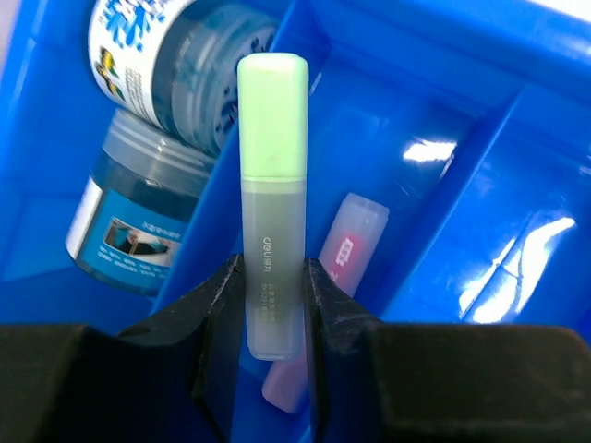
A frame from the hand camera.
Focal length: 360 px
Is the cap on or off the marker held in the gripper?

The cap is on the marker.

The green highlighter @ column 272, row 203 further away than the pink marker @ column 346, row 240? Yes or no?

no

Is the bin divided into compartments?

Yes, it has dividers.

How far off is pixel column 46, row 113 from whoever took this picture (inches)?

approximately 6.1 inches

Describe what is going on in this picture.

A dark gripper is holding a capped marker with a pale green cap above a blue divided bin. A pink marker lies in the compartment below it, and two jars with labels sit in the compartment to the left.

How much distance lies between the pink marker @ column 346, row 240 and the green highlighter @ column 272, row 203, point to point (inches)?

approximately 2.0 inches

